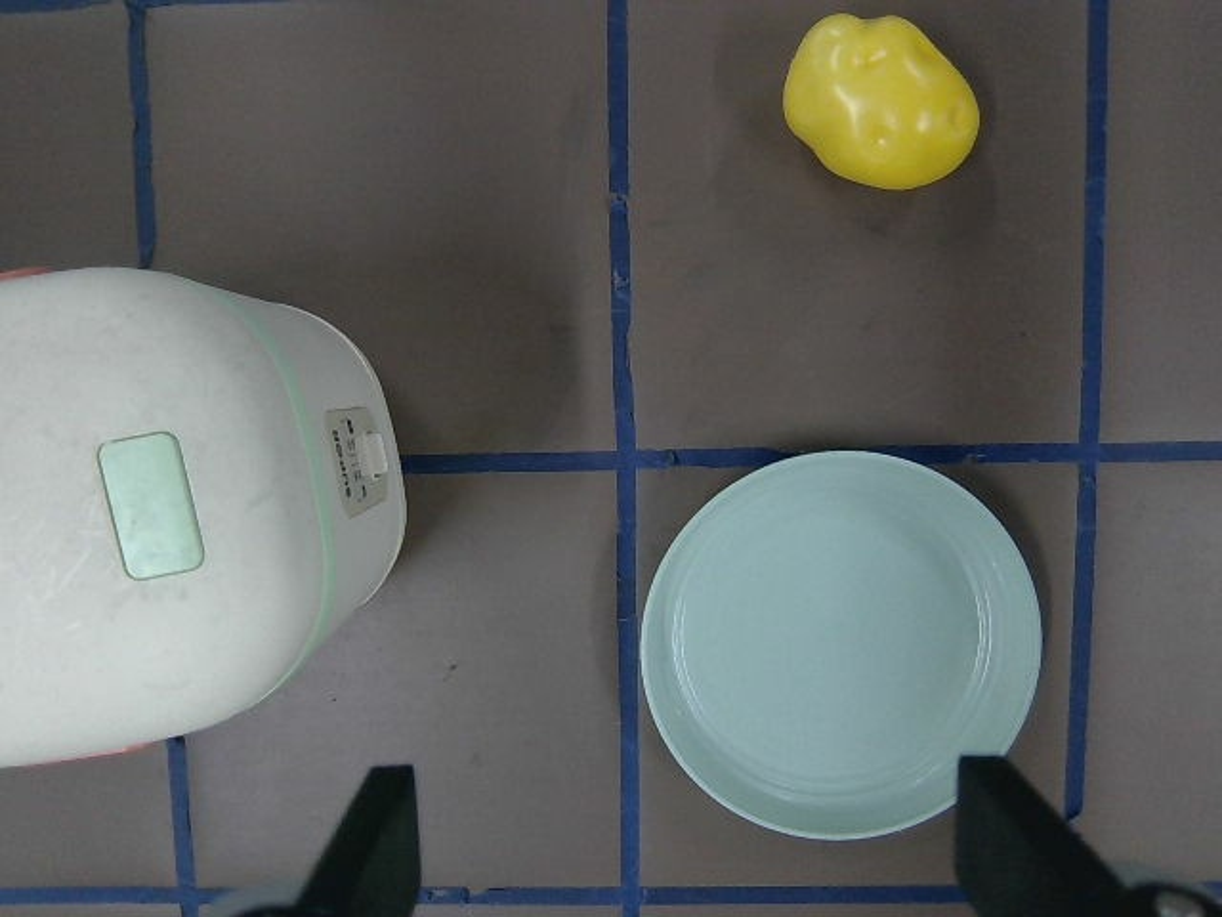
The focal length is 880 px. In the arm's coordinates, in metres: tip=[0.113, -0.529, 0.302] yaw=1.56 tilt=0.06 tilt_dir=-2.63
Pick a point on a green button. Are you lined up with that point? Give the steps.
Green button: pixel (142, 467)
Going straight down, the gripper lands at: (659, 545)
Offset right in the picture ≈ -0.167 m
Offset up in the picture ≈ 0.054 m
Picture right, in the arm's axes = (cos(yaw), sin(yaw)) = (cos(1.56), sin(1.56)) = (0.011, 1.000)
Picture up, in the arm's axes = (-sin(yaw), cos(yaw)) = (-1.000, 0.011)
Move = offset right × picture right + offset up × picture up = -0.167 × (0.011, 1.000) + 0.054 × (-1.000, 0.011) = (-0.056, -0.166) m
Target = tip + move = (0.113, -0.529) + (-0.056, -0.166) = (0.057, -0.695) m
Distance to move = √((-0.056)² + (-0.166)²) = 0.175 m
Lined up (within 0.02 m)? 0.175 ≥ 0.02, so no
